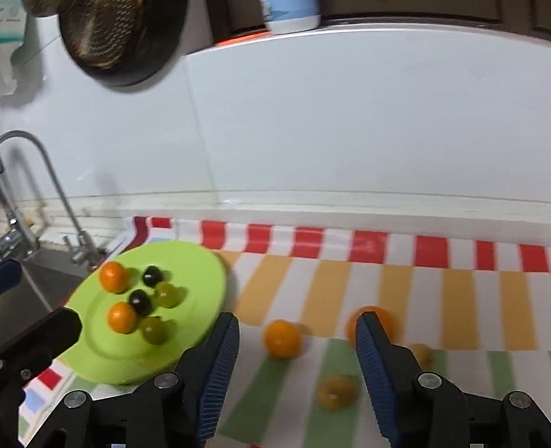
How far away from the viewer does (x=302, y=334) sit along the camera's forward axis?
0.934ft

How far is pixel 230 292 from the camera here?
0.35 m

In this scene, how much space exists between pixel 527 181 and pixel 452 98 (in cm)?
13.5

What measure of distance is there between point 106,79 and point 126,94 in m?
0.04

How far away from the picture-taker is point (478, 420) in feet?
0.19

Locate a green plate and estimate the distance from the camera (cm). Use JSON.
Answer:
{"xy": [194, 277], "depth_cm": 36.4}

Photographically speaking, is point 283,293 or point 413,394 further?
point 283,293

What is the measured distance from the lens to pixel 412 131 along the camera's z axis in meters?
0.30

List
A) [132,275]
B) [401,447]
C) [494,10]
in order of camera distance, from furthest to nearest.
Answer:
[132,275]
[494,10]
[401,447]

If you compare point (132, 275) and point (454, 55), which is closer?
point (454, 55)

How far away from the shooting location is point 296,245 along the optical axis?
1.285 ft

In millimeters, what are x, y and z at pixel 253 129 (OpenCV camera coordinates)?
(-27, -110, 361)

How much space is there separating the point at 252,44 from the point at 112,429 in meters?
0.34

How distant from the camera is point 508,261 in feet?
0.96

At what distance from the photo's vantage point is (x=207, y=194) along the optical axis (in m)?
0.44

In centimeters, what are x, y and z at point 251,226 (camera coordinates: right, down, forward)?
(-3.1, 0.3, 41.6)

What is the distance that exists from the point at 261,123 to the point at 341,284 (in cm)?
20.0

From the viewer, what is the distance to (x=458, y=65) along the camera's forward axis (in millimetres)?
246
